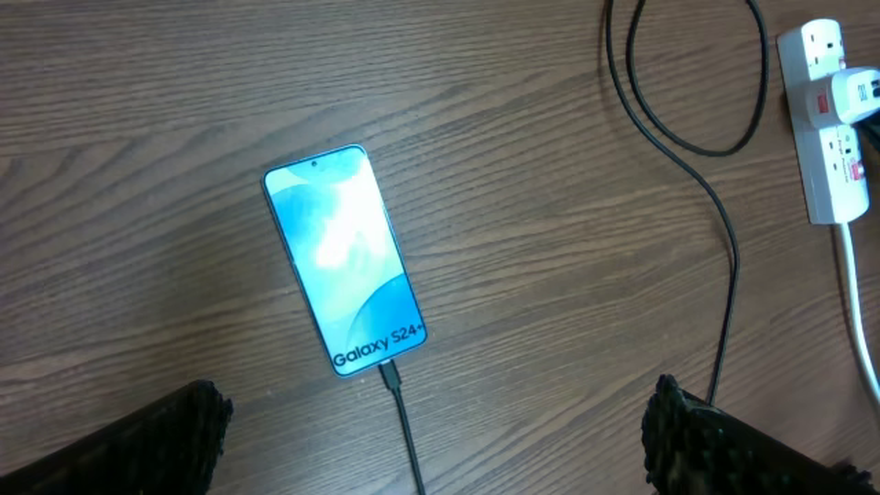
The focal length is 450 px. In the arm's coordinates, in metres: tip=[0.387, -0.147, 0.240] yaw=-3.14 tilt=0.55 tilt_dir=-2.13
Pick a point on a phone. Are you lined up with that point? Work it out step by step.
Phone: at (322, 190)
Where the gripper would land: (336, 295)
Gap right in the picture: about -0.012 m
Gap up in the picture: about 0.074 m
Picture right, in the arm's axes = (cos(yaw), sin(yaw)) = (cos(-3.14), sin(-3.14)) = (-1.000, -0.002)
Picture up, in the arm's axes = (-sin(yaw), cos(yaw)) = (0.002, -1.000)
Move = gap right * picture right + gap up * picture up = -0.012 * (-1.000, -0.002) + 0.074 * (0.002, -1.000) = (0.012, -0.074) m
New position = tip + move = (0.387, -0.147) + (0.012, -0.074) = (0.399, -0.221) m
Distance to move = sqrt(0.012^2 + (-0.074)^2) = 0.075 m
Lined up (within 0.02 m)? 0.075 >= 0.02, so no
